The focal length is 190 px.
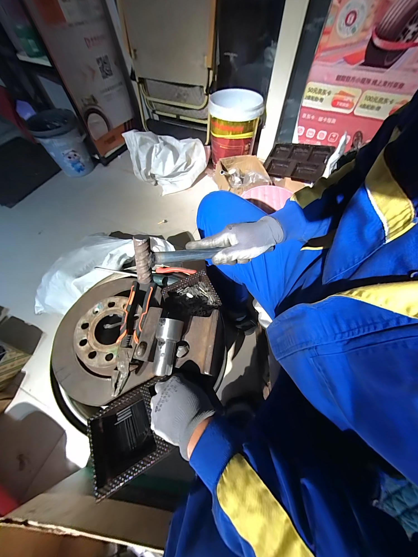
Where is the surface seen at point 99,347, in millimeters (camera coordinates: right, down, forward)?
(-216, 137, 383)

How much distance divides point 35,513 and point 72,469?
27.3 centimetres

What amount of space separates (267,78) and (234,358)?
5.475ft

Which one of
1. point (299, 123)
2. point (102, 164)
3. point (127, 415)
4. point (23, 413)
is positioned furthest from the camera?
point (102, 164)

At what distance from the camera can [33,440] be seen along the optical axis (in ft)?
2.042

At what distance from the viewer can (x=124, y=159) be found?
131.4 cm

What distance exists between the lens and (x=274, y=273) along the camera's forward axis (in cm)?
44.0

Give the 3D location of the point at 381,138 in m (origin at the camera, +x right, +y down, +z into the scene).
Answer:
(0.238, -0.193, 0.267)

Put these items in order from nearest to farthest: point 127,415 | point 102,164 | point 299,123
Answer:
1. point 127,415
2. point 299,123
3. point 102,164

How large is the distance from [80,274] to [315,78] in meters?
1.199

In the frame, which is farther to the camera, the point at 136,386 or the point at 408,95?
the point at 408,95

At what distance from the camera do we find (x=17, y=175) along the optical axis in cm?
129.7

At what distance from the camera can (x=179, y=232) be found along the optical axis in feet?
3.394

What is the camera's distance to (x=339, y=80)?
77.7 centimetres

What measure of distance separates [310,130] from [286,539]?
134.9 cm

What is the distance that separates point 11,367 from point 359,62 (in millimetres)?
1648

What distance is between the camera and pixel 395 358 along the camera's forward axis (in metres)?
0.150

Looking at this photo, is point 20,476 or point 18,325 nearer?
point 20,476

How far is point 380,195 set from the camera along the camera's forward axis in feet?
0.584

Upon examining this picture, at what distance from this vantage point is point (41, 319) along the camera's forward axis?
2.540ft

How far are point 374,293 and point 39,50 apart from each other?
4.772 feet

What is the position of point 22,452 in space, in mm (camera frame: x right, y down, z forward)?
(-572, 533, 593)
